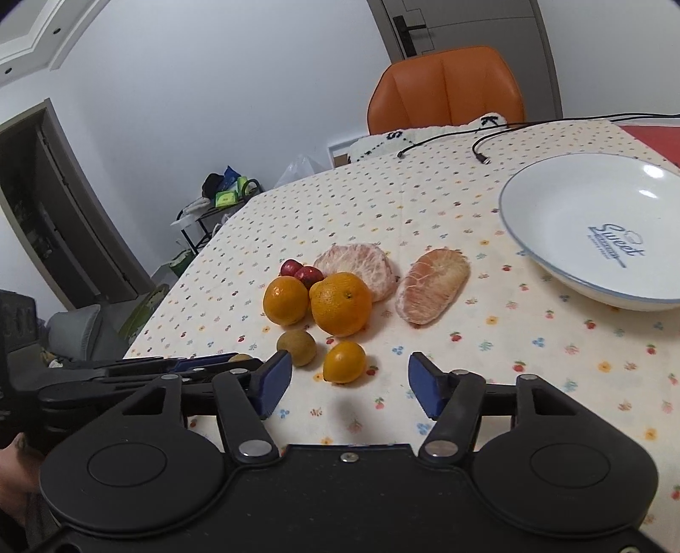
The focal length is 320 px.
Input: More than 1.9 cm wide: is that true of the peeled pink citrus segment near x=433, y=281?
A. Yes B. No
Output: A
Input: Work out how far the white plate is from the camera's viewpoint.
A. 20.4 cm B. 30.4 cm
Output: A
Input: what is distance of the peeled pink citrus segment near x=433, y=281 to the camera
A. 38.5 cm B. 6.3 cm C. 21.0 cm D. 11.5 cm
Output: C
